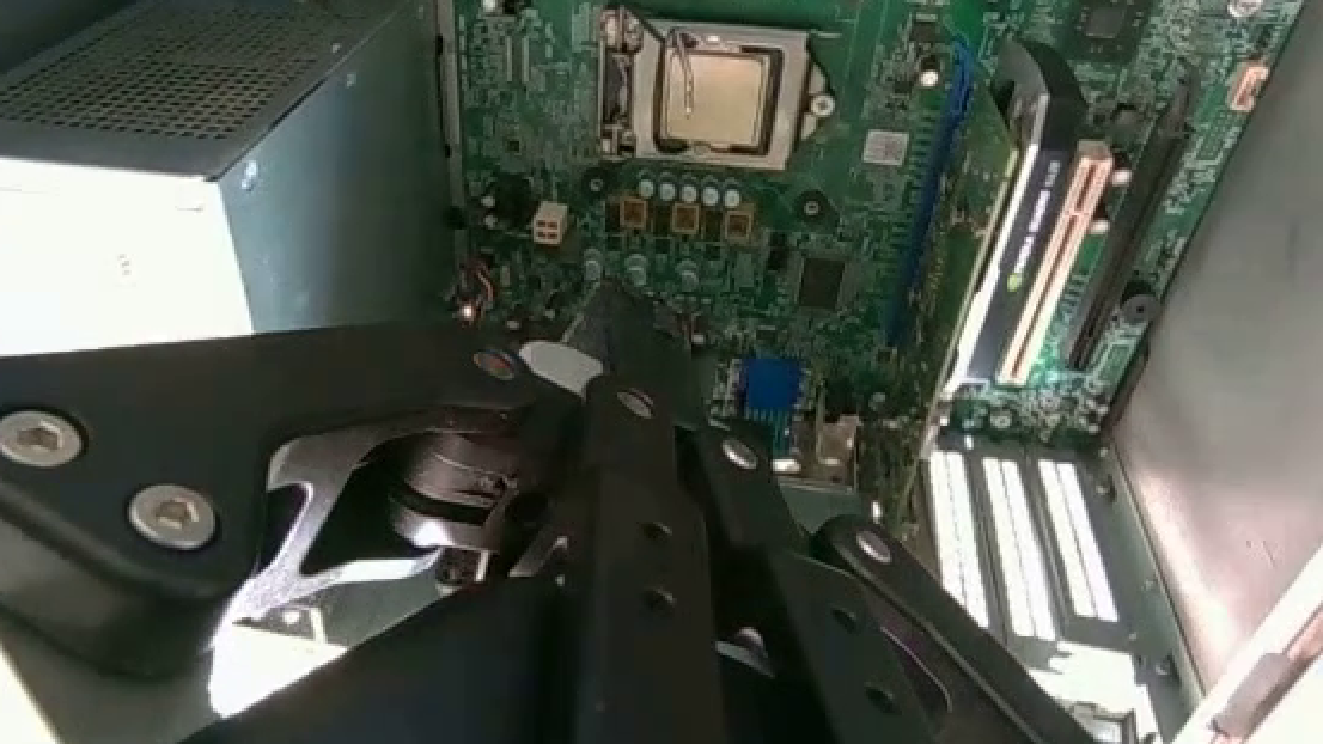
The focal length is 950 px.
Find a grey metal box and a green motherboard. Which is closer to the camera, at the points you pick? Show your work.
Grey metal box: pixel (214, 166), depth ≈ 20.6 cm
Green motherboard: pixel (814, 233), depth ≈ 33.1 cm
Depths: 20.6 < 33.1
Closer to the camera: grey metal box
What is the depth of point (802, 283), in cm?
34.1
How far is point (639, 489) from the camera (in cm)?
10.0
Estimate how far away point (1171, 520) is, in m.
0.303
